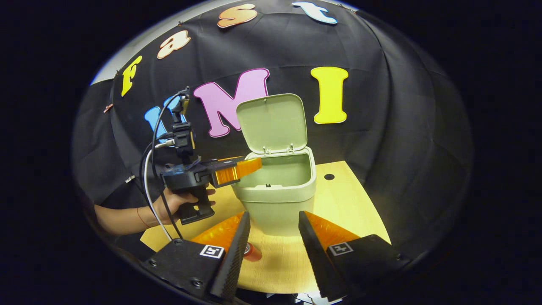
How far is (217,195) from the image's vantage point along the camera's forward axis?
667mm

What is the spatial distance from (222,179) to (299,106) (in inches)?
10.80

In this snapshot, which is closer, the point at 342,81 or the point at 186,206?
the point at 186,206

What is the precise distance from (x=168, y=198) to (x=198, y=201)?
5.5 cm

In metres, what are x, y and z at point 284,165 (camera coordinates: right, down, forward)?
(0.046, 0.035, 0.481)

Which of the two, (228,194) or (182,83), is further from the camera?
(228,194)

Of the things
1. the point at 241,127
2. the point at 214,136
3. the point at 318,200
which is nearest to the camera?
the point at 241,127

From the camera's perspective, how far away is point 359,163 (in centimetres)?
72.0

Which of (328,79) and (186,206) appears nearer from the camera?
(186,206)

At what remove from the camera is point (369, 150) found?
648 mm

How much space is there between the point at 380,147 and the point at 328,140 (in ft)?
1.103

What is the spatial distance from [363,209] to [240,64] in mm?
808

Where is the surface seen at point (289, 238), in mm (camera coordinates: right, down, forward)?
(59, 296, 364)

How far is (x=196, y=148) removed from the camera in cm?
69.9

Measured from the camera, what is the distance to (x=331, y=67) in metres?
0.397

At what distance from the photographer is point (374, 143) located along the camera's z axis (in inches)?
23.96

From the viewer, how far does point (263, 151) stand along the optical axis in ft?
1.458

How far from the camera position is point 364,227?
1.086 ft

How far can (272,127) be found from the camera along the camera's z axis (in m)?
0.385

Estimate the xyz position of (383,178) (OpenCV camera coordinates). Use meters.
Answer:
(0.633, 0.136, 0.567)

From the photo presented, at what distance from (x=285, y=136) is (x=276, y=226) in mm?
296

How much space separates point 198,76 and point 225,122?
0.295m

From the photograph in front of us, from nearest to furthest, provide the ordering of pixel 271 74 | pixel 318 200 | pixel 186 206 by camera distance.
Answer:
pixel 186 206 → pixel 271 74 → pixel 318 200
